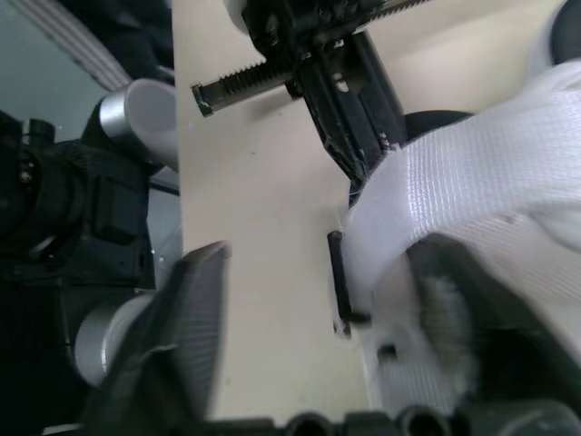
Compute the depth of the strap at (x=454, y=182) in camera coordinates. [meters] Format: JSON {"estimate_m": 0.077}
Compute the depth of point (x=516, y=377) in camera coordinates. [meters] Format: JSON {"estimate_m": 0.068}
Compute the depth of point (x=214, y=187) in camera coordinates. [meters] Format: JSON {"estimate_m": 0.193}
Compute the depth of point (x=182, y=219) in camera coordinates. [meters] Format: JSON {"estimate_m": 0.193}
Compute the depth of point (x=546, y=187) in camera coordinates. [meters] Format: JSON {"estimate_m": 0.069}
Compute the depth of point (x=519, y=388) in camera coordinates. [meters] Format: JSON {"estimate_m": 0.068}
